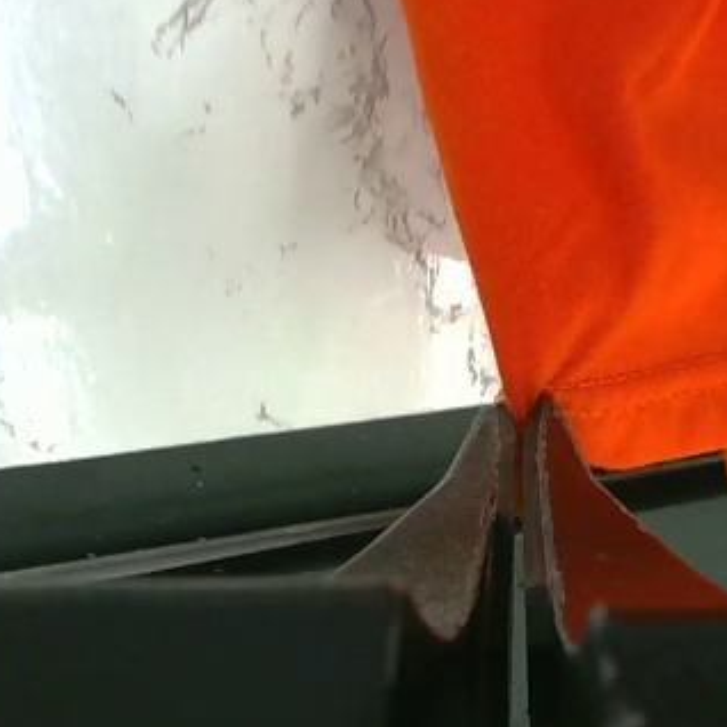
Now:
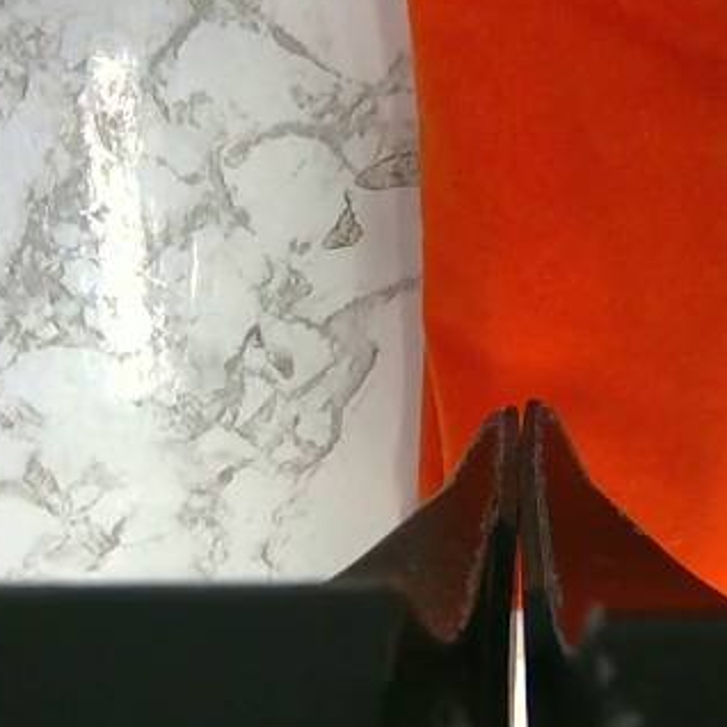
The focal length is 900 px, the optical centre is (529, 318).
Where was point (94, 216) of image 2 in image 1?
out of view
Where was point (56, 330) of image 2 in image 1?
out of view
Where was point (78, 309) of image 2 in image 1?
out of view
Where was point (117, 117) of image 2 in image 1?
out of view
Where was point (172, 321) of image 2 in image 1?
out of view
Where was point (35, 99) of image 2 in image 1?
out of view
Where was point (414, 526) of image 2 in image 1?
on the gripper
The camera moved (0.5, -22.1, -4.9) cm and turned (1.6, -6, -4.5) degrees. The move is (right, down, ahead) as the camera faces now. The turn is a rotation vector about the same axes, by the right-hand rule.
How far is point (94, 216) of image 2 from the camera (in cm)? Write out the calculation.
Same point in image 1: out of view, so can't triangulate
Estimated depth ~ 16.7 cm
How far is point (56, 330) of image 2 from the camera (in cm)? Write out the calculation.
Same point in image 1: out of view, so can't triangulate
Estimated depth ~ 17.3 cm
